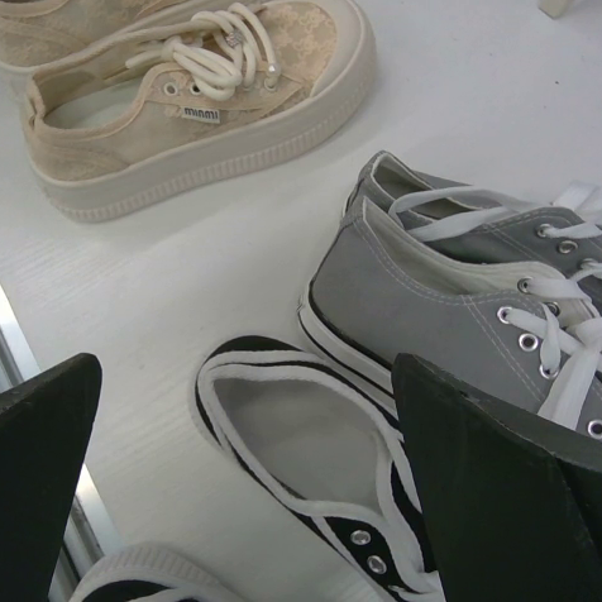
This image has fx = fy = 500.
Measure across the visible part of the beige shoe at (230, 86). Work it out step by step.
Physical span ≈ 23.0 cm
Endpoints: (31, 153), (373, 40)
Span in the image = √((373 - 31)² + (153 - 40)²) = 360 px
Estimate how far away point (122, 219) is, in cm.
34.4
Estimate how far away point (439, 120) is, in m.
0.355
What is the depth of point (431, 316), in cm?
24.5
